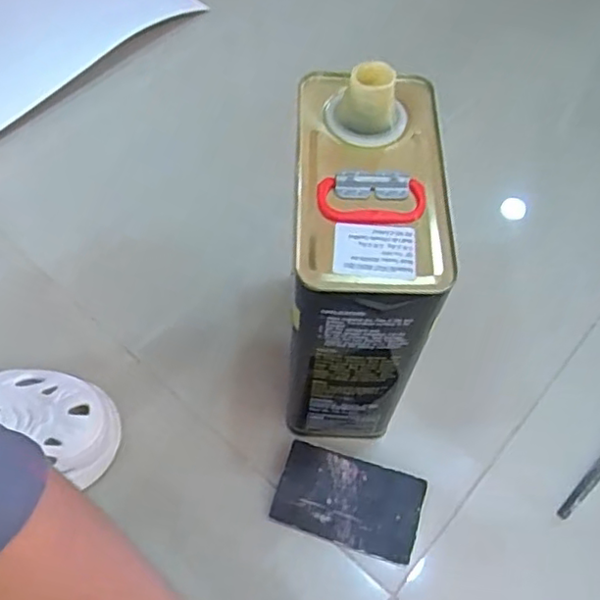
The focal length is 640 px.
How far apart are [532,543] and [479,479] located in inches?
2.41

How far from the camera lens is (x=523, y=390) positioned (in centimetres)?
57.3

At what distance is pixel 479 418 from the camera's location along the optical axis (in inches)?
21.89

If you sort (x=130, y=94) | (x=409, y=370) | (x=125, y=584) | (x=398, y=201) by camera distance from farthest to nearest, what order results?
(x=130, y=94)
(x=409, y=370)
(x=398, y=201)
(x=125, y=584)

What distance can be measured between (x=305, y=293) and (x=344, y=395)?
138mm

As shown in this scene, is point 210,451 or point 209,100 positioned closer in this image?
point 210,451

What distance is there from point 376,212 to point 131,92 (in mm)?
546

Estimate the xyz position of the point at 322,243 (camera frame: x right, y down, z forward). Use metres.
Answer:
(0.015, -0.038, 0.426)

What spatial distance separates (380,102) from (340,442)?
28.6 cm

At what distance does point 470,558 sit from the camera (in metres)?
0.499

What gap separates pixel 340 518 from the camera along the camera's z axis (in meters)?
0.502

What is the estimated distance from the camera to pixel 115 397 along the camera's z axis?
537 mm

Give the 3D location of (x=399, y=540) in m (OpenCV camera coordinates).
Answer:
(0.077, 0.186, 0.495)

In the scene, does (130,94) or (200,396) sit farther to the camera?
(130,94)

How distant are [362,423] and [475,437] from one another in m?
0.110

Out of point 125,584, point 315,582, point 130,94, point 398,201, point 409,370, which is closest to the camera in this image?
point 125,584

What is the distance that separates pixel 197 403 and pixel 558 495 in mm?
307

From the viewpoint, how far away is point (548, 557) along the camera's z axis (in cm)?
50.3

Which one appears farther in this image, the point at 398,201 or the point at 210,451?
the point at 210,451

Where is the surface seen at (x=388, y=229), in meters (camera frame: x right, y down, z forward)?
(0.050, -0.039, 0.357)

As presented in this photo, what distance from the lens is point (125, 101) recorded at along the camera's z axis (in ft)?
2.614

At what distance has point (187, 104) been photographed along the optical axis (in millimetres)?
816

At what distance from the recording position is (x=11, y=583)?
0.729ft
